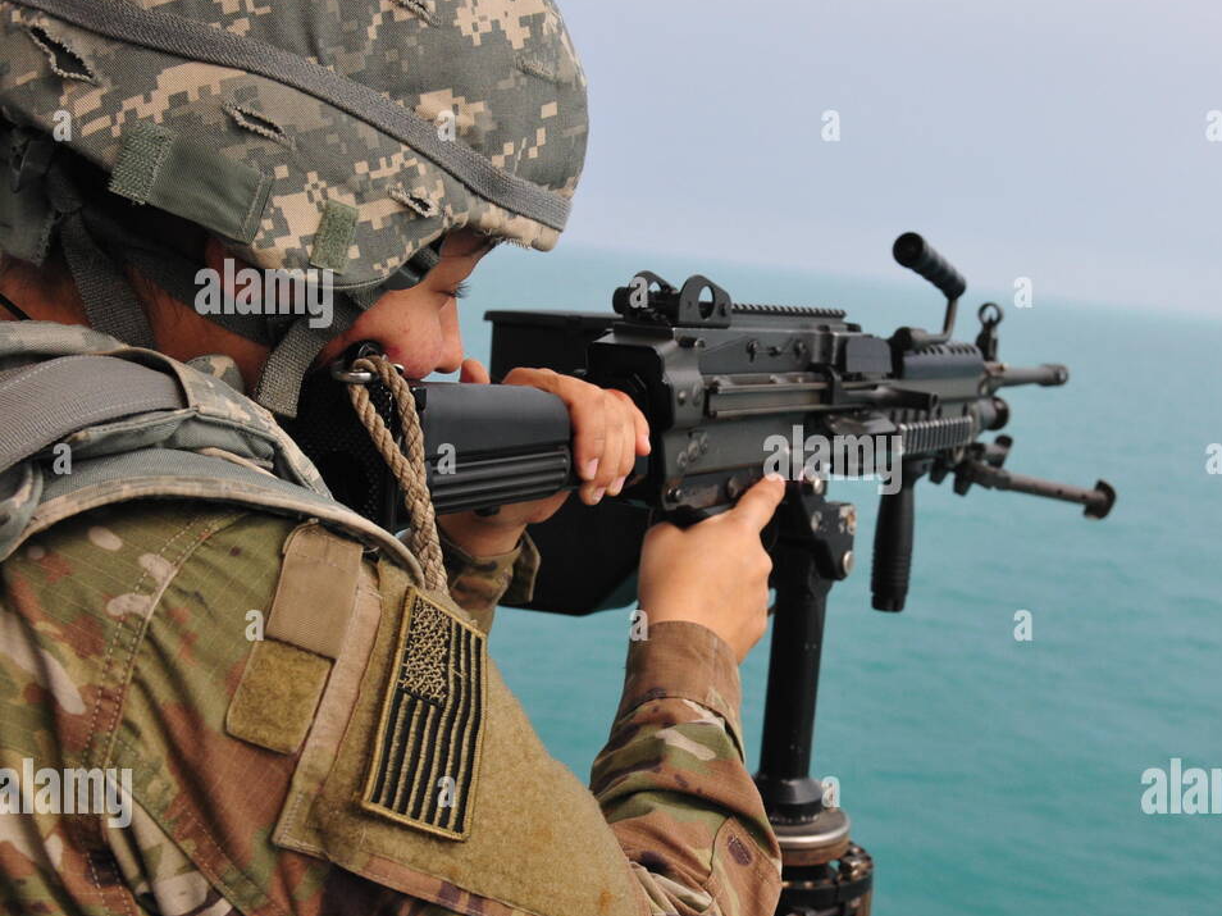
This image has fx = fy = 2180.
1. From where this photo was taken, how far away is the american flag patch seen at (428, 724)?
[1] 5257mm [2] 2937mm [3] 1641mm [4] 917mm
[4] 917mm
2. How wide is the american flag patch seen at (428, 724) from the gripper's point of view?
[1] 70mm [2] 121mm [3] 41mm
[3] 41mm
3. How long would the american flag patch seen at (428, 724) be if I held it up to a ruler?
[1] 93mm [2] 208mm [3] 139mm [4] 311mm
[1] 93mm
